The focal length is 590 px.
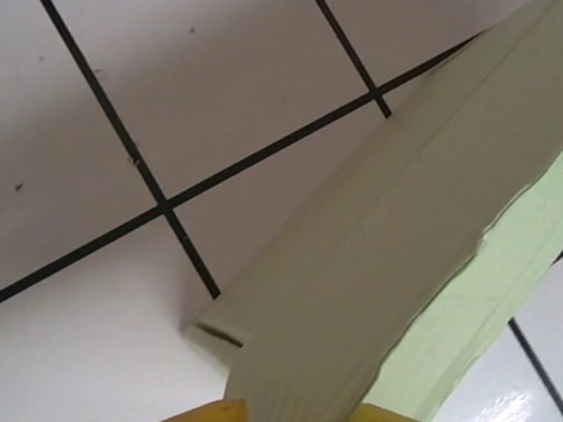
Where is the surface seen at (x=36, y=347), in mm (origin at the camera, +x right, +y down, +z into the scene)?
(-85, 47, 202)

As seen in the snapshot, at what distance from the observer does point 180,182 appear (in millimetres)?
223

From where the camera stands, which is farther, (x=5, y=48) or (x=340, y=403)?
(x=5, y=48)

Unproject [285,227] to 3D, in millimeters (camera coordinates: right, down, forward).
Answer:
(1, 6, 228)

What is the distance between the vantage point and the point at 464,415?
23.1cm

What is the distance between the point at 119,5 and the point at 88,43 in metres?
0.020

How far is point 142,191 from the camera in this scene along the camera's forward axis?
0.219 m

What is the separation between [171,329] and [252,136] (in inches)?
3.16

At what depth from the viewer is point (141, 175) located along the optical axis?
0.722 ft

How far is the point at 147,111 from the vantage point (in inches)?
8.84

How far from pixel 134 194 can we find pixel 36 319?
0.182ft

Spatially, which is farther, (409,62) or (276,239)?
(409,62)

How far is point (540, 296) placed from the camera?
248mm

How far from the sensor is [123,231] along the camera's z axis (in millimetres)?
215

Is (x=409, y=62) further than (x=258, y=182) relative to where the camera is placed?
Yes

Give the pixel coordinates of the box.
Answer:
(451, 185)

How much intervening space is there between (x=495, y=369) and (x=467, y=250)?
0.162 m

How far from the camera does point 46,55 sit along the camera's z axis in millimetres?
220
